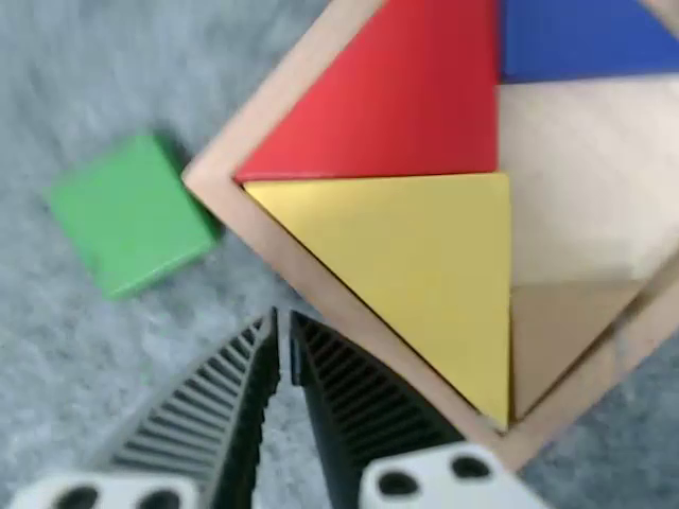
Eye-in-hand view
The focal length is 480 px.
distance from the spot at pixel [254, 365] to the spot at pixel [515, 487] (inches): 2.2
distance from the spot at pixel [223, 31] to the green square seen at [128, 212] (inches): 2.3
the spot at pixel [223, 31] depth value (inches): 5.3
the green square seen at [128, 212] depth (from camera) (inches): 5.2
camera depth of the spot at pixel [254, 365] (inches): 4.1
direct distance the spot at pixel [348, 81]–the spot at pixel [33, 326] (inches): 4.7
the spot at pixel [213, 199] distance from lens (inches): 5.1
